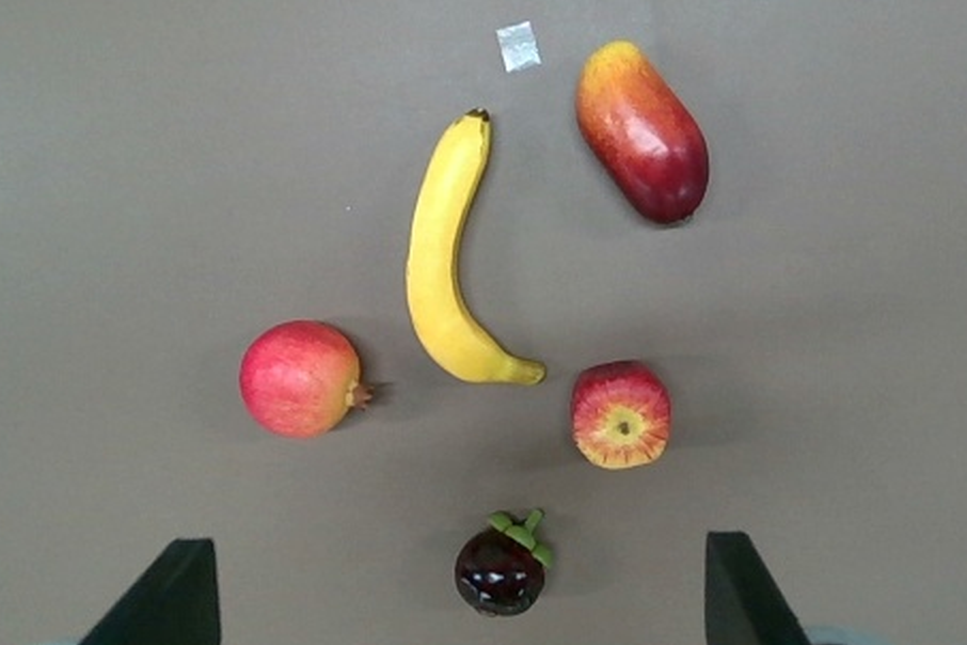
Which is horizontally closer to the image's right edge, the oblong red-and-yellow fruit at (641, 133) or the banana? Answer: the oblong red-and-yellow fruit
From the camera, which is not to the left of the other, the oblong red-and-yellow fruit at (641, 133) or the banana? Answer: the oblong red-and-yellow fruit
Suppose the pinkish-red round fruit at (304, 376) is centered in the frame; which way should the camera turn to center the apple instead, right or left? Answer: right
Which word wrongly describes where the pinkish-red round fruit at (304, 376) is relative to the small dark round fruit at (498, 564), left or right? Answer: right
